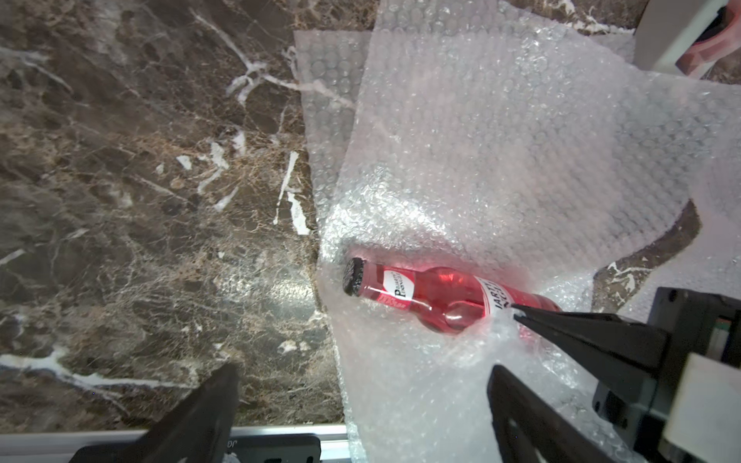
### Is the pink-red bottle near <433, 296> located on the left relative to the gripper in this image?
no

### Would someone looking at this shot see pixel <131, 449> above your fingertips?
No.

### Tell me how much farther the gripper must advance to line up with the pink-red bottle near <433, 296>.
9.8 centimeters along the approach axis.

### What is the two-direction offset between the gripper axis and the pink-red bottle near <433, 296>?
Shift 5.7 centimeters right and 4.8 centimeters down.

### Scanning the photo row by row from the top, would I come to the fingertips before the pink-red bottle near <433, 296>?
No.

